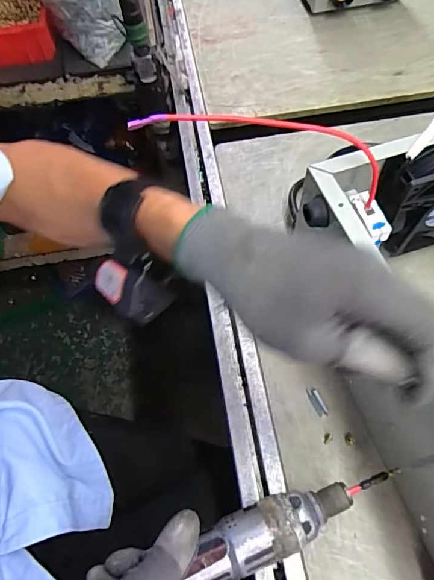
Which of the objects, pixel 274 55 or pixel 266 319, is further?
pixel 274 55

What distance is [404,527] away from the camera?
370 mm

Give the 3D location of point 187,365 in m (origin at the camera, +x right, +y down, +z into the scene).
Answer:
(-0.081, 0.206, 1.221)

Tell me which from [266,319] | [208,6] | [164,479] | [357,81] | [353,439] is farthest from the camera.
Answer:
[208,6]

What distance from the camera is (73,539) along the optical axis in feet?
1.49

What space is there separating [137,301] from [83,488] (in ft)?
0.95

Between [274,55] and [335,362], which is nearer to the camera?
[335,362]

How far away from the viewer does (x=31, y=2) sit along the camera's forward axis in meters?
0.69

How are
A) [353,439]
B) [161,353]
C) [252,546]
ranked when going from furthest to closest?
[161,353], [353,439], [252,546]

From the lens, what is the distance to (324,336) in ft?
0.77

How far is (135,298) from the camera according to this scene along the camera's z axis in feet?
0.97

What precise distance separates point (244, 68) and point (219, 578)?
0.63 metres

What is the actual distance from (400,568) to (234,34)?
28.36 inches

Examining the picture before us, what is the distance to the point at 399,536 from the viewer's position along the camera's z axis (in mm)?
367

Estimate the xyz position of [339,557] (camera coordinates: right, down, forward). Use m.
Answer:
(0.098, 0.213, 0.360)

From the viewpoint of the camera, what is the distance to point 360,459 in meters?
0.39

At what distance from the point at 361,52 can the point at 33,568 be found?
0.77 metres

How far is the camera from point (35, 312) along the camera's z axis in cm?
132.6

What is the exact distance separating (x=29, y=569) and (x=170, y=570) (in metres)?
0.20

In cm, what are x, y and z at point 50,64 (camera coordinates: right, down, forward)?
(-24.6, -33.2, 64.7)

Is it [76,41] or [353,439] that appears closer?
[353,439]

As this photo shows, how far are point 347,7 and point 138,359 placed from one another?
934 mm

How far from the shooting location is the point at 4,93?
2.087 ft
